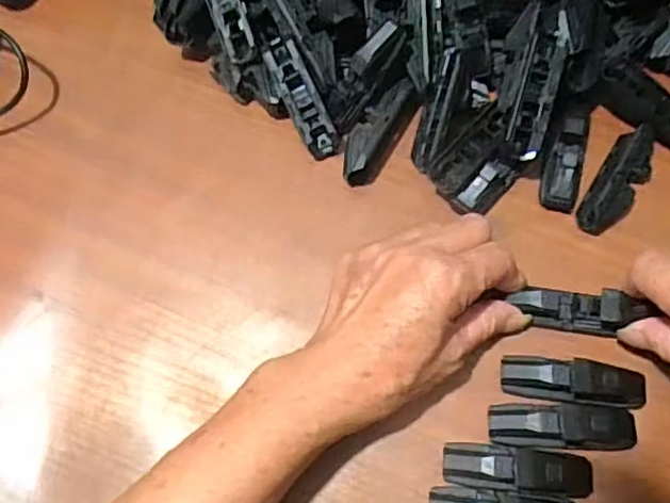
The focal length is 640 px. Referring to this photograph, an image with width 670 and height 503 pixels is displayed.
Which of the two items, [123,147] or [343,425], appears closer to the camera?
[343,425]

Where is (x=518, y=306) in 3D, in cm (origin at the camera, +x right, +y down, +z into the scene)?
(9.8, 2.9, 34.4)

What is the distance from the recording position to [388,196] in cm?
39.1

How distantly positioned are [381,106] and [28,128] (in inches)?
9.02

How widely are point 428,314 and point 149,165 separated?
0.208m

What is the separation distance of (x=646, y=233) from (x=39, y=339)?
14.07 inches

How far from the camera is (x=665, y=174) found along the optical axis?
385 millimetres

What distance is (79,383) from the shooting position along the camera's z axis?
359mm

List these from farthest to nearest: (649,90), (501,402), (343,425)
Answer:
(649,90), (501,402), (343,425)

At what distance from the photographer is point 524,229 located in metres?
0.379

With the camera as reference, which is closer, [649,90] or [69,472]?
[69,472]

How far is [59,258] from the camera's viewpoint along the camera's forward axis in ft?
1.273

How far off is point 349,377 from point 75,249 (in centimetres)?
19.6

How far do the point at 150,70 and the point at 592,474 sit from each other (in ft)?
1.186

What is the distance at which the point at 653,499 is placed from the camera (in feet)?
1.073

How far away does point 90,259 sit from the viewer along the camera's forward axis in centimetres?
38.6

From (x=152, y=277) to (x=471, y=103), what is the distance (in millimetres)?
219

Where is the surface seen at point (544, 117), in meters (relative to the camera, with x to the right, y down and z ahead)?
(0.118, -0.075, 0.361)

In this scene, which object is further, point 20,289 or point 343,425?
point 20,289

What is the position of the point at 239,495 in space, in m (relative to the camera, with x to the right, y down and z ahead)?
(-0.042, 0.106, 0.279)

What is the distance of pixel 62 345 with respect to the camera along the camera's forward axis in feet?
1.204

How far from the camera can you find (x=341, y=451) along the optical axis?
1.121 ft

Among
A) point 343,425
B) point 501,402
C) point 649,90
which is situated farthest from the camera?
point 649,90
